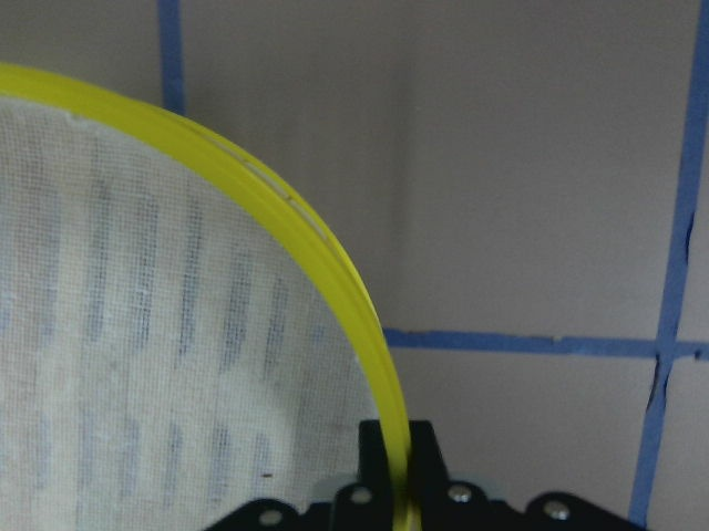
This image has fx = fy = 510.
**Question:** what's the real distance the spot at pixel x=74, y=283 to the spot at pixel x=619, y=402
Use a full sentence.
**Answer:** From the spot at pixel x=74, y=283 to the spot at pixel x=619, y=402 it is 0.247 meters.

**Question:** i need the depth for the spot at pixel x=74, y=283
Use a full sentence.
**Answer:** The estimated depth of the spot at pixel x=74, y=283 from the camera is 0.157 meters.

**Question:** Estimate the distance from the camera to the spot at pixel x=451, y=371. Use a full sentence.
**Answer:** The estimated depth of the spot at pixel x=451, y=371 from the camera is 0.254 meters.

